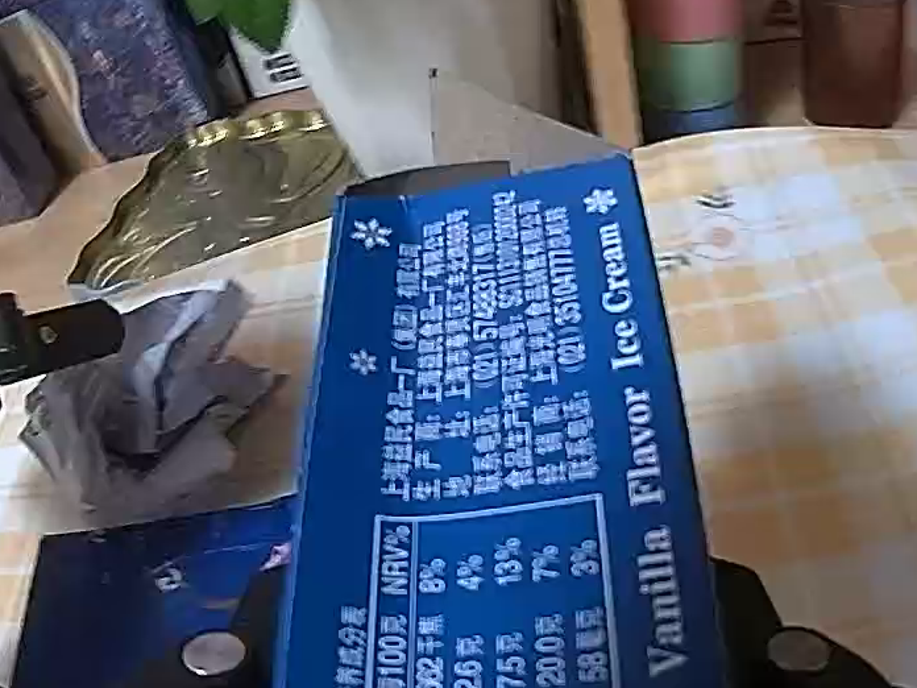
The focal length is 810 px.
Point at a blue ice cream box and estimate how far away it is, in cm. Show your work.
Position in the image: (503, 513)
Endpoints: (294, 533), (699, 490)
Size in the image = sqrt((699 - 294)^2 + (533 - 490)^2) = 407 px
True size ≈ 4.5 cm
Distance from the camera = focal length * true size / size in the image = 810 * 4.5 / 407 = 9.0 cm
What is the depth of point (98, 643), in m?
0.236
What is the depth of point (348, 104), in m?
0.424
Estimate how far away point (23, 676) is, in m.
0.214
